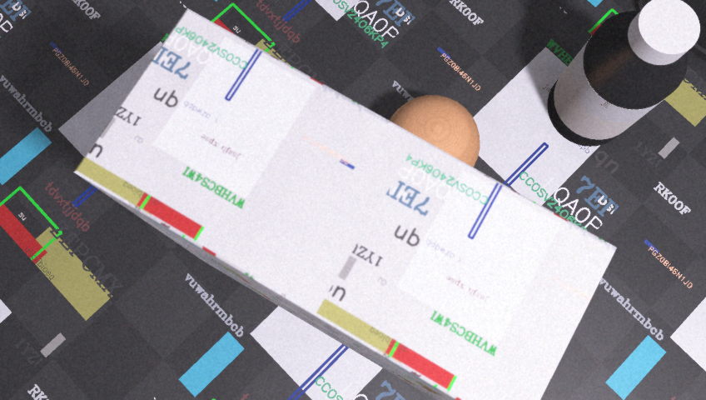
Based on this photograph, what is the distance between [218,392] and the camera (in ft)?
1.361

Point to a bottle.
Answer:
[623,72]

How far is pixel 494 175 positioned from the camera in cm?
44.6

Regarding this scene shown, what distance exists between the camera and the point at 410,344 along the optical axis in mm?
210

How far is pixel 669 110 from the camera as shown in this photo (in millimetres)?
457

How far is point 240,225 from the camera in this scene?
21.7cm

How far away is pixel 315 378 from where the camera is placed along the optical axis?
417 millimetres

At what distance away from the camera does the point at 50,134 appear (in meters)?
0.447

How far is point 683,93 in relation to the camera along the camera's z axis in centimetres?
46.0

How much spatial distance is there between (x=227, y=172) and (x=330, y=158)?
3.2 centimetres

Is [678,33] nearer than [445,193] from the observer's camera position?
No

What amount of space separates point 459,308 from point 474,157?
20.7 cm

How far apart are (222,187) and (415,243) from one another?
6.2 cm

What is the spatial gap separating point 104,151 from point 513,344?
0.455 feet

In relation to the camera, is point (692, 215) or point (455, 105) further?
point (692, 215)

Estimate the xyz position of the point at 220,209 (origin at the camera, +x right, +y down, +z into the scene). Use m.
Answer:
(-0.041, 0.003, 0.218)

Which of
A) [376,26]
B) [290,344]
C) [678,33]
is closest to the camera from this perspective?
[678,33]

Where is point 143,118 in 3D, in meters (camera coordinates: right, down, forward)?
(-0.066, -0.026, 0.224)
